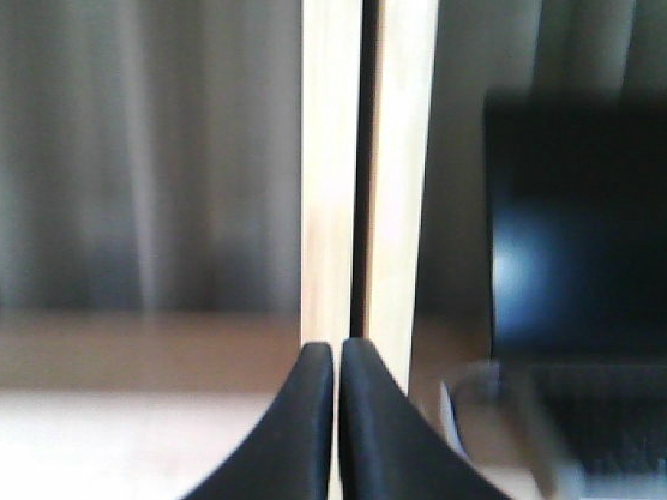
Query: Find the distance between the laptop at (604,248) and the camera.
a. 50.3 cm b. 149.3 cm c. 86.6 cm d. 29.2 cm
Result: a
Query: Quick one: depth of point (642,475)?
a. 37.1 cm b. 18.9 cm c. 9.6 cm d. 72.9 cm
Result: a
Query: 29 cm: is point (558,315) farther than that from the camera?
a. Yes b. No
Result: a
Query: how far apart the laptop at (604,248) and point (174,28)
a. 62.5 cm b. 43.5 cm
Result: b
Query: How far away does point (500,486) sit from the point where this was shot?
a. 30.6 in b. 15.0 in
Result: b
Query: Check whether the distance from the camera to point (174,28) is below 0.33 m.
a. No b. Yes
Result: a
